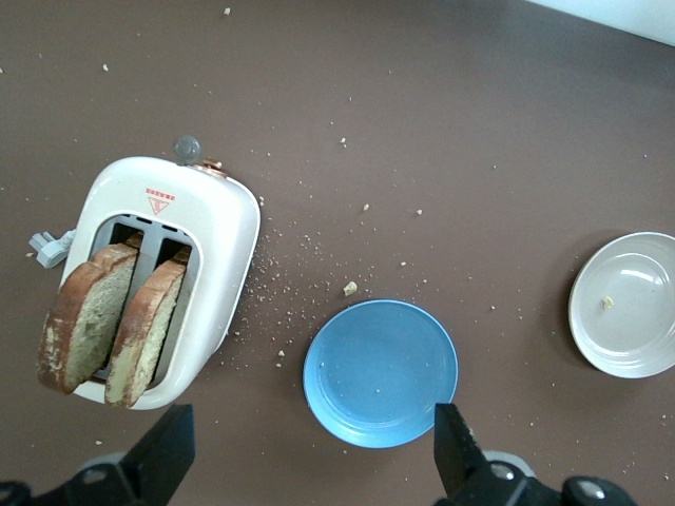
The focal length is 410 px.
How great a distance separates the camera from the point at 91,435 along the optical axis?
20.45 inches

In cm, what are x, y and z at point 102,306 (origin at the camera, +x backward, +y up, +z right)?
(-31.2, -3.7, -18.3)

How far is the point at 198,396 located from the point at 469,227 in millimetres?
412

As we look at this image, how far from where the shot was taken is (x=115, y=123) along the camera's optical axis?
47.5 centimetres

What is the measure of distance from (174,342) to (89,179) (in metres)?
0.260

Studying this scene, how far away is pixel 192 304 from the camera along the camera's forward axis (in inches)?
13.74

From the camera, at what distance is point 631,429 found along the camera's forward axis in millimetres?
580

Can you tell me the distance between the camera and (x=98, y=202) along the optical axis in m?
0.332

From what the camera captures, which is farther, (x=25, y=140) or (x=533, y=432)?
(x=533, y=432)

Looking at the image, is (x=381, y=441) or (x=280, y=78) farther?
(x=381, y=441)

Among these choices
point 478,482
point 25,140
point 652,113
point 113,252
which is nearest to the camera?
point 478,482

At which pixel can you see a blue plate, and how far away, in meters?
(381, 373), 0.535 meters

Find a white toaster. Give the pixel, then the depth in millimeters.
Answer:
(200, 227), 341 millimeters

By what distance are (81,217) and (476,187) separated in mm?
431

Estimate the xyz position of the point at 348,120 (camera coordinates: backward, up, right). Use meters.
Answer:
(-0.496, 0.167, 0.009)

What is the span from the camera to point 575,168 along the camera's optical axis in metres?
0.525

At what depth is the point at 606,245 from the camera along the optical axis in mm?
519

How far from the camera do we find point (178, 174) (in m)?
0.339

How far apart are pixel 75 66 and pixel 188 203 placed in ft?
0.914
